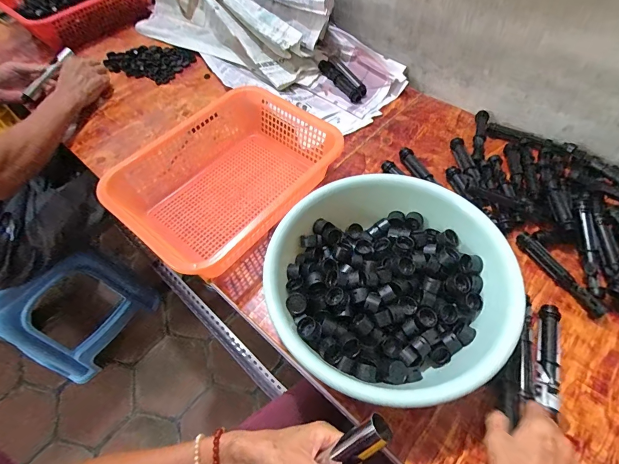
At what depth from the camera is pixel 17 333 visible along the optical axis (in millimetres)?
918

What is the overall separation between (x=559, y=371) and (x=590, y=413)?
54 mm

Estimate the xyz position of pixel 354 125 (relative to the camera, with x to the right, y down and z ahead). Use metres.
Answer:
(0.092, -0.217, 0.715)

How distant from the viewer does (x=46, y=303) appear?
4.237 ft

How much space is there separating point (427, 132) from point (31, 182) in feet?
2.776

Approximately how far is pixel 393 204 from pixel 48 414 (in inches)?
50.44

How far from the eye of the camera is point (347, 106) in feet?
2.435

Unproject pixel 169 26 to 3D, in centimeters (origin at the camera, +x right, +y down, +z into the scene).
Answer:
(-37.3, -54.9, 93.5)

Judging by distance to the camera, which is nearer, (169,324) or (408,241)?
(408,241)

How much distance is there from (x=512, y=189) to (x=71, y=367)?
1.280 m

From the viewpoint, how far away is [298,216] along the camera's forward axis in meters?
0.484

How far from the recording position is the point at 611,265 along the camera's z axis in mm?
497

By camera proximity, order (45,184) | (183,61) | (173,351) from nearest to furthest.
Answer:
(45,184) < (183,61) < (173,351)

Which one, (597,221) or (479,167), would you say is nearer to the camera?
(597,221)

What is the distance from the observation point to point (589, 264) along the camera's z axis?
50.0cm

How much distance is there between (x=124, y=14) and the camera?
1.109 meters

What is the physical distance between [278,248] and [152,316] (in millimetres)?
901

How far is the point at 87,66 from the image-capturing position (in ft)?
2.613

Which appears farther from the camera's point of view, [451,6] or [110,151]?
[110,151]

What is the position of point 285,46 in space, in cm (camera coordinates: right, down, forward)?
(-5.1, -39.7, 75.0)

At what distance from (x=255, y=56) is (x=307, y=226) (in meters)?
0.511

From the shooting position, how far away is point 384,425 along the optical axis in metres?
0.319

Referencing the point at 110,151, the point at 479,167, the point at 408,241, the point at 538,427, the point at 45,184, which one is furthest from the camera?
the point at 45,184
